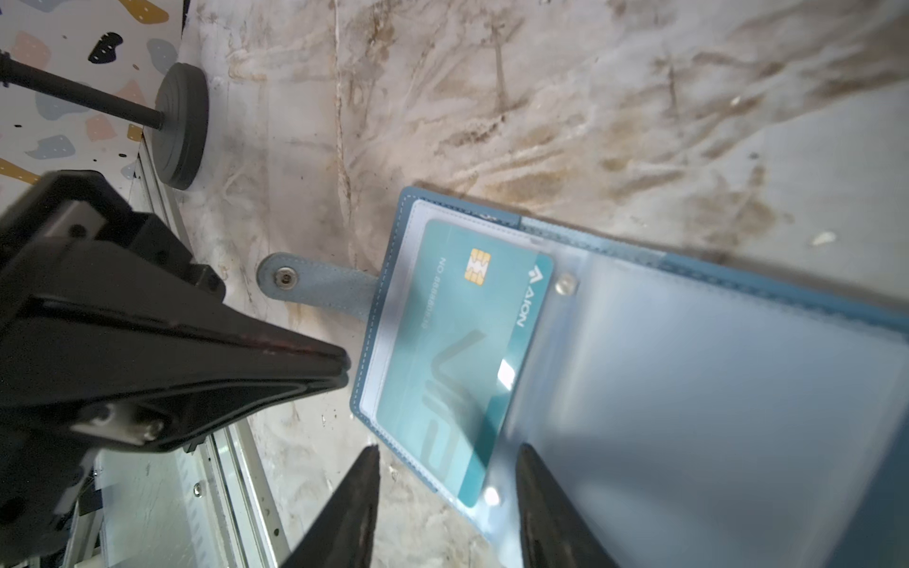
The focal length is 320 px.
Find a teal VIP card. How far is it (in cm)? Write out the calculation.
Pixel: (481, 280)
Endpoints: (421, 463), (492, 237)
Span in pixels = √((492 - 421)² + (463 - 237)²) = 237 px
Actual span ≈ 8.6 cm
Distance = focal length × actual span / span in pixels = 320 × 8.6 / 237 = 11.6 cm
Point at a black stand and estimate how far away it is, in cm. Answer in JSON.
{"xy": [178, 119], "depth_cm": 29.0}
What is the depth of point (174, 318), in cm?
9.0
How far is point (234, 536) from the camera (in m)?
0.232
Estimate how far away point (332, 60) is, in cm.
18.1
